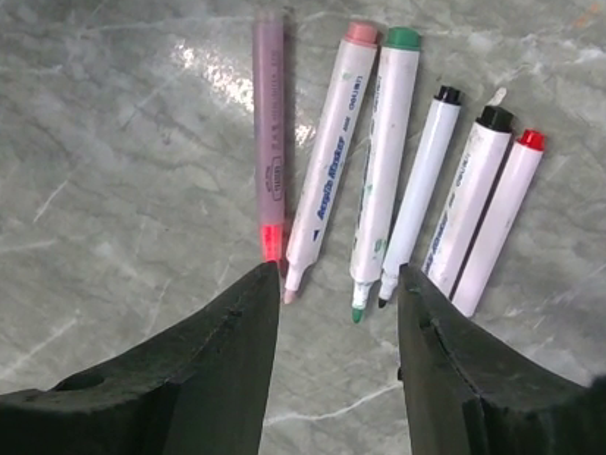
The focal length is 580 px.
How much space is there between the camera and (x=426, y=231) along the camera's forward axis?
0.703ft

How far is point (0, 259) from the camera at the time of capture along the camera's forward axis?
0.978 ft

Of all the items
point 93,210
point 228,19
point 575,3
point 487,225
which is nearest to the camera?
point 575,3

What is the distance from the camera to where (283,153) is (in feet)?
0.729

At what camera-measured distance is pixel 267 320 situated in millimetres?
139

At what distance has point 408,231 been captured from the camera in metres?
0.209

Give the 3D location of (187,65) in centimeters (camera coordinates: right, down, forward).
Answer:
(-4.6, -6.5, 23.1)

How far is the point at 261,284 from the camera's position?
0.436ft

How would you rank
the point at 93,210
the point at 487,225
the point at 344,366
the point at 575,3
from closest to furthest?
the point at 575,3 → the point at 487,225 → the point at 344,366 → the point at 93,210

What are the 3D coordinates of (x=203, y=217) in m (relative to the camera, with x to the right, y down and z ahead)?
(-0.042, -0.004, 0.249)

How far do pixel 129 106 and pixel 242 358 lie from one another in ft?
0.549

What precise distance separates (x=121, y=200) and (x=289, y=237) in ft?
0.272

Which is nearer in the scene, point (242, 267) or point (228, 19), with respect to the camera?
point (228, 19)

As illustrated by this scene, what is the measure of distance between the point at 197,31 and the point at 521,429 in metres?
0.212

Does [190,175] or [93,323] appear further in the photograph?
[93,323]

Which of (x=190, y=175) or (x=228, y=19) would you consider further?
(x=190, y=175)

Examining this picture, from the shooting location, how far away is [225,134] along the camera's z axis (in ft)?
0.768

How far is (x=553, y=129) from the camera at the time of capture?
0.188 metres

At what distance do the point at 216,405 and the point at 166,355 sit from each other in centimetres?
1.1

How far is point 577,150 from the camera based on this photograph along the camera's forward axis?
187 mm

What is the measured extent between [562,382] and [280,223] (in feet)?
0.525

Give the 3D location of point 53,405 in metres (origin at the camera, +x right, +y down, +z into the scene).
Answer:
(-0.026, 0.019, 0.063)

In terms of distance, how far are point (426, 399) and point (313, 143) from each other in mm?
143
